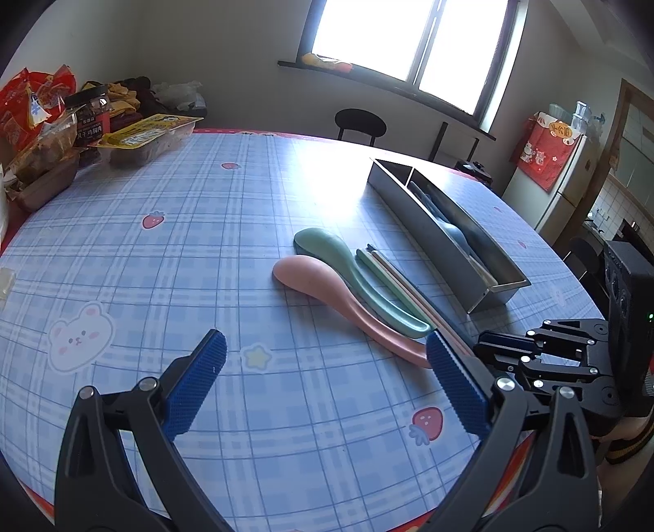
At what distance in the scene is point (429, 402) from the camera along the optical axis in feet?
0.47

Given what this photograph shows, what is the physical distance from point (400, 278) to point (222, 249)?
159mm

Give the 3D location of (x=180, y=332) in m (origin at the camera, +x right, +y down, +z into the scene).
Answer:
(-0.094, 0.045, 0.138)

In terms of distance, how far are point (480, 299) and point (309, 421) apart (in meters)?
0.18

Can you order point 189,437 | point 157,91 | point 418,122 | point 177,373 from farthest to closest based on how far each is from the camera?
point 418,122 > point 157,91 > point 189,437 > point 177,373

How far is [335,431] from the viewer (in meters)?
0.12

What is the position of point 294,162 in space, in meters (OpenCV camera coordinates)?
(-0.053, -0.164, 0.388)

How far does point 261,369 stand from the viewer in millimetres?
137

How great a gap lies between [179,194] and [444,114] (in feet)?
5.22

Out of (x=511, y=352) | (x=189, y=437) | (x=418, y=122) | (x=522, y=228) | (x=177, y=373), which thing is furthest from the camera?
(x=418, y=122)

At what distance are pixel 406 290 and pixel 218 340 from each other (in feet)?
0.54

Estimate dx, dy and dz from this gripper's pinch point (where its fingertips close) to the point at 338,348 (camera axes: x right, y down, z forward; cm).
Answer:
(0.8, 2.3, 3.1)

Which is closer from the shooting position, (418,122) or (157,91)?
(157,91)

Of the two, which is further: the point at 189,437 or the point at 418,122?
the point at 418,122

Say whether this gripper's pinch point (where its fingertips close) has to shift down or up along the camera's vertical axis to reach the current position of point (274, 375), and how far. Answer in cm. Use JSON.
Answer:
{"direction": "down", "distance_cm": 3.2}

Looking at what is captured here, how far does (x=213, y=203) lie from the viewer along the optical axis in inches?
9.86

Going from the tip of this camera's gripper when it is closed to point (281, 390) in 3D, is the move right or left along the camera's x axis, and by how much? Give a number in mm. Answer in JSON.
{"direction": "left", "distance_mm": 26}

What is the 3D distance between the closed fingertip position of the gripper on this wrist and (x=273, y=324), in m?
0.05

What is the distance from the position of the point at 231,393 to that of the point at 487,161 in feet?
6.88

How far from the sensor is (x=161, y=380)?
66 mm

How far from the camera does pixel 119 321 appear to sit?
126mm

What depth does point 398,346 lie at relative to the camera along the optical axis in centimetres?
16.3

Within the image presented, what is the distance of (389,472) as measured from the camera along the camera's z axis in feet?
0.34

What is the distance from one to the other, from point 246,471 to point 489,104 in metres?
2.16

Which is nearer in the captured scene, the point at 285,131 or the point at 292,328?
the point at 292,328

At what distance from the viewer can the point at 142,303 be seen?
5.62 inches

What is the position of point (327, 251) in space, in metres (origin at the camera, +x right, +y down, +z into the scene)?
(0.000, -0.009, 0.211)
